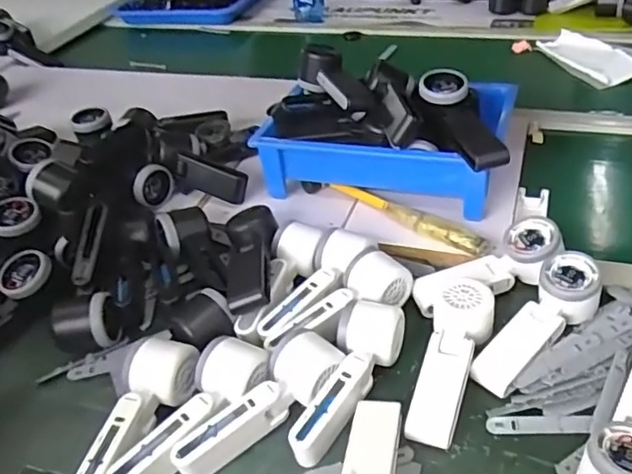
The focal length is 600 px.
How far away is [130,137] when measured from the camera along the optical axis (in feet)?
2.827

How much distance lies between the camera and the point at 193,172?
0.818 m

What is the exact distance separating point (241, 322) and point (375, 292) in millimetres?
141

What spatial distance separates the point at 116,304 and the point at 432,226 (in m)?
0.361

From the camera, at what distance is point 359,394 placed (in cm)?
54.0

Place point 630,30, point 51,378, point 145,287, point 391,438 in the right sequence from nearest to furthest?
point 391,438 < point 51,378 < point 145,287 < point 630,30

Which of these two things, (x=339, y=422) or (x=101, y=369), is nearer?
(x=339, y=422)

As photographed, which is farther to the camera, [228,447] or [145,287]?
[145,287]

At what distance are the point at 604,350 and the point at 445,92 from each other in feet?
1.147

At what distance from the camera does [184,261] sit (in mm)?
736

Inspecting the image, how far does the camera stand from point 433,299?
0.605 metres

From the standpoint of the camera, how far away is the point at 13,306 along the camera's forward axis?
0.701 meters

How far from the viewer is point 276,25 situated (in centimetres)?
143.9

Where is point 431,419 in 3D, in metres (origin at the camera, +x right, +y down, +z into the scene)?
(0.101, 0.159, 0.510)

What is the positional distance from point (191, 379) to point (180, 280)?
175 mm

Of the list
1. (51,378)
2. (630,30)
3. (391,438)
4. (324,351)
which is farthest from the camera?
(630,30)

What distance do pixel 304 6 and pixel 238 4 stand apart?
0.592 feet

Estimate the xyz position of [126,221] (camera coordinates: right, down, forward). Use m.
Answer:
(-0.237, -0.019, 0.771)

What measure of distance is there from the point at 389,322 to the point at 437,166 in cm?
23.1

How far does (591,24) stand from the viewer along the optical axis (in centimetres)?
119.0

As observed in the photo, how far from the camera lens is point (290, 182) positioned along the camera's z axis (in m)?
0.810

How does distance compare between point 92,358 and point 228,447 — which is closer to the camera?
point 228,447

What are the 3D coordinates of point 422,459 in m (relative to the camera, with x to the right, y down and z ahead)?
(0.090, 0.189, 0.498)
